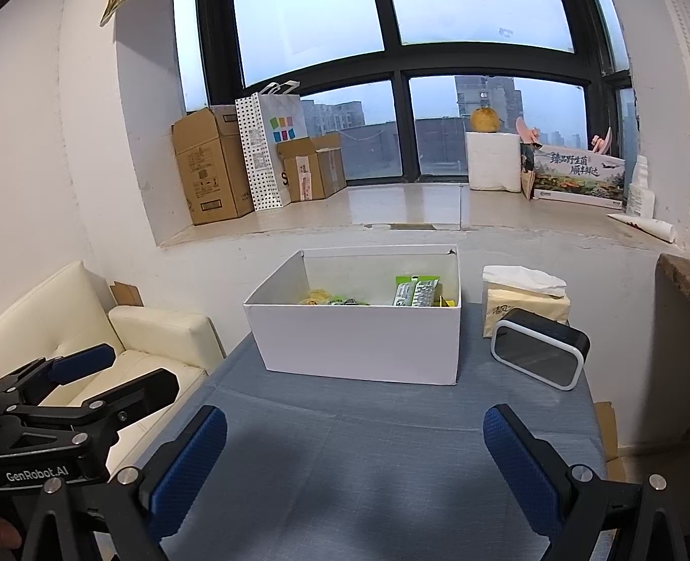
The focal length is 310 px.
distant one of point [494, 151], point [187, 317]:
point [187, 317]
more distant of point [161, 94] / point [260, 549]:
point [161, 94]
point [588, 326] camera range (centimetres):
53
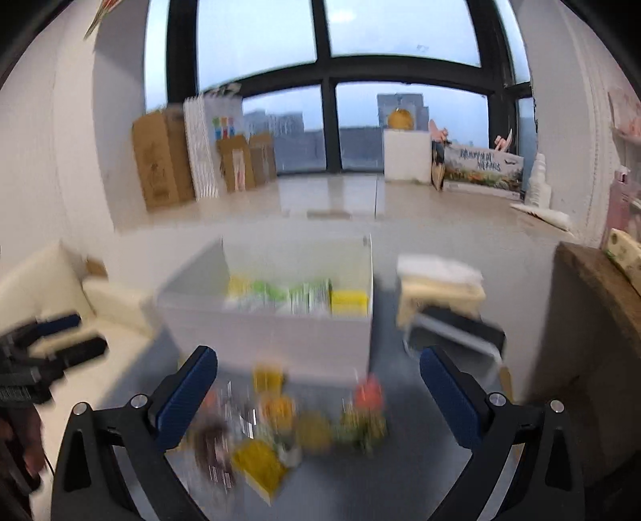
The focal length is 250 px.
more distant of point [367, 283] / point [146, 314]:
point [146, 314]
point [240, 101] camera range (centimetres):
83
